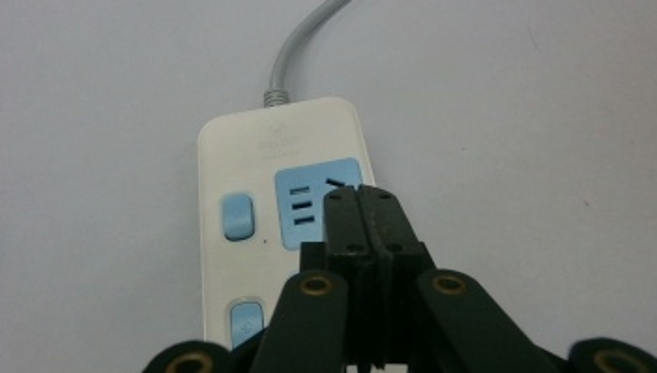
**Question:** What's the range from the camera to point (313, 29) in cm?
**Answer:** 23.9 centimetres

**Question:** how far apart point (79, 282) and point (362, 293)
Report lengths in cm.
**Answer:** 15.9 centimetres

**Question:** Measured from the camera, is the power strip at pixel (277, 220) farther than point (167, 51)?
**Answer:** nope

